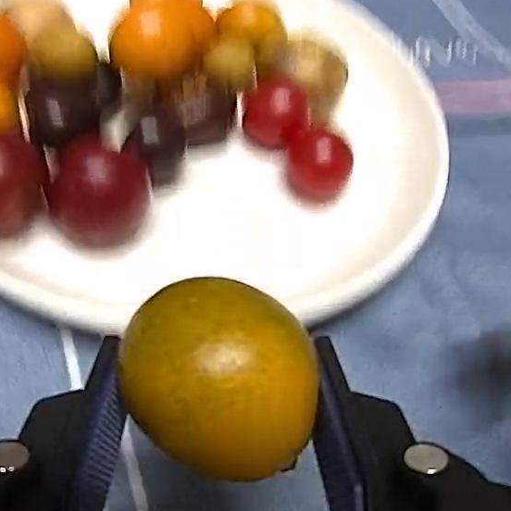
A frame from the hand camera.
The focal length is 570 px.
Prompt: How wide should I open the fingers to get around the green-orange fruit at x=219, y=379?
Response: 3.9 cm

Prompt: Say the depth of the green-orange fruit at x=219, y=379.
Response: 9.2 cm

